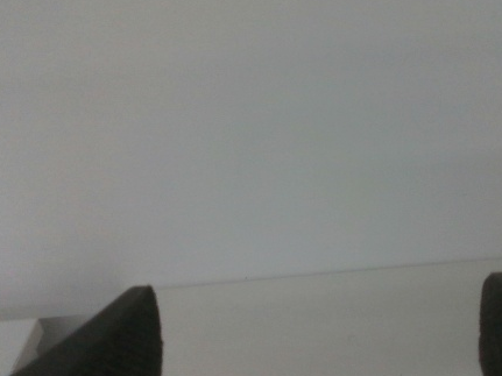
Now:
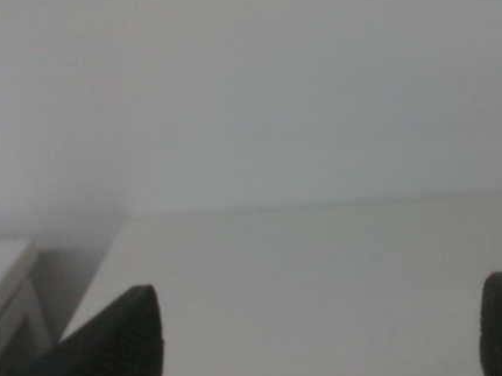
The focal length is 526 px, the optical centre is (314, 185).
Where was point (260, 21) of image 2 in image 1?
[251, 124]
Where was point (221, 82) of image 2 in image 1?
[216, 176]
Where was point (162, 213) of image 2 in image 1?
[163, 286]
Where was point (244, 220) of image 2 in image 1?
[239, 292]
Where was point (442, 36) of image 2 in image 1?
[422, 132]
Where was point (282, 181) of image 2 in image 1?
[274, 256]
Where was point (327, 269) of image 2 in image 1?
[319, 357]
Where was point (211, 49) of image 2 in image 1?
[205, 148]
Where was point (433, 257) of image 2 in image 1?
[414, 342]
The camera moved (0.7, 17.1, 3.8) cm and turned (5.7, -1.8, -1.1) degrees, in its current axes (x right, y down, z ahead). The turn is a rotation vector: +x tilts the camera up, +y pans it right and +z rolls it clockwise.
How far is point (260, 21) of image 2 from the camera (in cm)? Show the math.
Same point in image 1: (251, 124)
Lens distortion: small
Corrected for the turn = (251, 124) rotated by (-5.7, 1.8, 1.1) degrees = (269, 176)
Shift in y = 176 − 21 = 155 px
Pixels from centre = 176 − 185 = -9 px
Depth = (focal length × move down − pixels from centre × move ahead) ÷ shift = (526 × 17.1 − (-9) × 3.8) ÷ 155 = (8994.6 − (-34.2)) ÷ 155 = 9028.8 ÷ 155 = 58.3 cm
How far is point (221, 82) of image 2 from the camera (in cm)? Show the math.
Same point in image 1: (216, 176)
Lens distortion: small
Corrected for the turn = (216, 176) rotated by (-5.7, 1.8, 1.1) degrees = (232, 227)
Shift in y = 227 − 82 = 145 px
Pixels from centre = 227 − 185 = 42 px
Depth = (focal length × move down − pixels from centre × move ahead) ÷ shift = (526 × 17.1 − 42 × 3.8) ÷ 145 = (8994.6 − 159.6) ÷ 145 = 8835 ÷ 145 = 60.9 cm
